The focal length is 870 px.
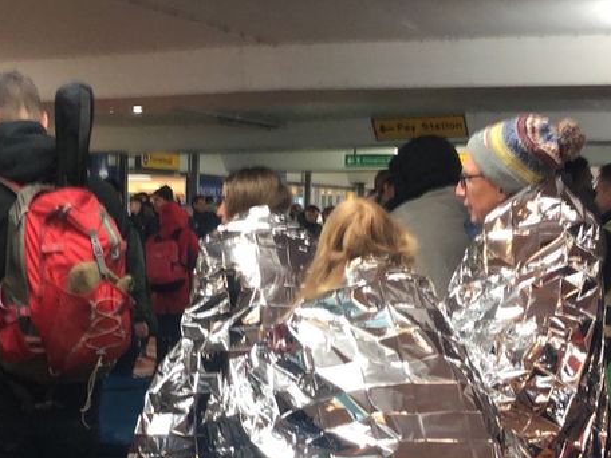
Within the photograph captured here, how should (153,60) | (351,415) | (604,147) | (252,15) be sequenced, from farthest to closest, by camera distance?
(604,147), (153,60), (252,15), (351,415)

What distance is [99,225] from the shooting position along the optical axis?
222 centimetres

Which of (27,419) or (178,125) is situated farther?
(178,125)

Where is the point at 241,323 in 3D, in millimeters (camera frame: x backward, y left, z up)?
(-2031, 150, -223)

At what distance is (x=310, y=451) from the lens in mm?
1343

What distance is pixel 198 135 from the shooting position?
13466mm

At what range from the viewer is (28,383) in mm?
2202

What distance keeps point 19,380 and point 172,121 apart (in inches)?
432

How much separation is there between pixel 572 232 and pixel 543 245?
79 mm

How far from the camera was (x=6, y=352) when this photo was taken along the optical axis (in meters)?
2.11

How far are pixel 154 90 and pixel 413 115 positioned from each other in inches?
145

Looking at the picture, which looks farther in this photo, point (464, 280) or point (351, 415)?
point (464, 280)

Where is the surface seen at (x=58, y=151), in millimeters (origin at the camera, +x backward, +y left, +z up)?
(-2276, 655, 204)

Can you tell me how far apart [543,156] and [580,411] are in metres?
0.76

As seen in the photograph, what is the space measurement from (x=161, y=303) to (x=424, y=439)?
5222 millimetres

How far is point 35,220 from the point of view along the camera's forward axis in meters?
2.14

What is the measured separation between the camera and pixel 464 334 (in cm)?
200

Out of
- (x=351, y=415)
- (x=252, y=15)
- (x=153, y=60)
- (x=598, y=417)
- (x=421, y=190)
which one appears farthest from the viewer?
(x=153, y=60)

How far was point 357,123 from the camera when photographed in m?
12.2

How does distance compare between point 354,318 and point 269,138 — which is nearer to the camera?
point 354,318

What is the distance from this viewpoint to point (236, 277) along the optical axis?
94.2 inches

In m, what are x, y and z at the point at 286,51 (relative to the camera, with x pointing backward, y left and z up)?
(-6.85, 0.16, 1.39)

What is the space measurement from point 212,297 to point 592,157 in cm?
1168
